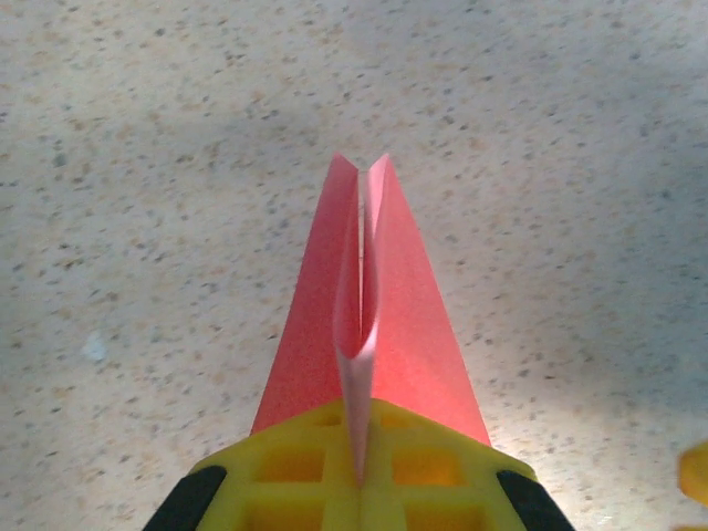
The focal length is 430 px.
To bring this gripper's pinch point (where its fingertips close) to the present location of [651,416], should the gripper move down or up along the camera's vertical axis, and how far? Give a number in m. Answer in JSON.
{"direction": "down", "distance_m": 0.034}

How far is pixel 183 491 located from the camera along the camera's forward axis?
0.191ft

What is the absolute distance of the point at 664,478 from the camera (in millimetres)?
191

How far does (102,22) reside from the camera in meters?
0.165

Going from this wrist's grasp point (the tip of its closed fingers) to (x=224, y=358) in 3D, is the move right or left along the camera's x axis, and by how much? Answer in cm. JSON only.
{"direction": "left", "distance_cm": 5.1}

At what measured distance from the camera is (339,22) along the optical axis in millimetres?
181

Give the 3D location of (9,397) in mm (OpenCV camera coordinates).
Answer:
(-121, 47, 150)

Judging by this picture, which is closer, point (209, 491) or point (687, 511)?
point (209, 491)

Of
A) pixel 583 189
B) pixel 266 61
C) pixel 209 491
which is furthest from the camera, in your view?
pixel 583 189

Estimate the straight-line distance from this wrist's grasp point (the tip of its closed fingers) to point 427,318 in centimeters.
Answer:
8.7

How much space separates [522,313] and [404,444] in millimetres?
132

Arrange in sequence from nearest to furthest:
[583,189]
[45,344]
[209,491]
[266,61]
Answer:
[209,491] < [45,344] < [266,61] < [583,189]

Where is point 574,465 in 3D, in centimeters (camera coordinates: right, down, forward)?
(9.5, 8.7, 18.4)

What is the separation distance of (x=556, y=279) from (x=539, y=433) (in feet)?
0.219

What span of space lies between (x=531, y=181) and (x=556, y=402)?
0.317 feet

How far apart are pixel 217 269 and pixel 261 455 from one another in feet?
0.356

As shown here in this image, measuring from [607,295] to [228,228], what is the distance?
16.8 centimetres

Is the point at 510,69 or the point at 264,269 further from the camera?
the point at 510,69

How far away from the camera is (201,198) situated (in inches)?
6.54

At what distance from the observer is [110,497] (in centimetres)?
15.3

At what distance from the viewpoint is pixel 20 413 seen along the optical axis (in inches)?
5.92

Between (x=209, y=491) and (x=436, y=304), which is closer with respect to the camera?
(x=209, y=491)

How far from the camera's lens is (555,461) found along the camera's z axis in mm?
183

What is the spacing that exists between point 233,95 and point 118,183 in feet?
0.183

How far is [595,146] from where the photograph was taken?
19.8cm

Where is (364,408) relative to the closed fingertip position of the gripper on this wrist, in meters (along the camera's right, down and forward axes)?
(0.001, -0.006, -0.010)

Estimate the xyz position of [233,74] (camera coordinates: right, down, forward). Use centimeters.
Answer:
(-4.8, -7.6, 17.2)
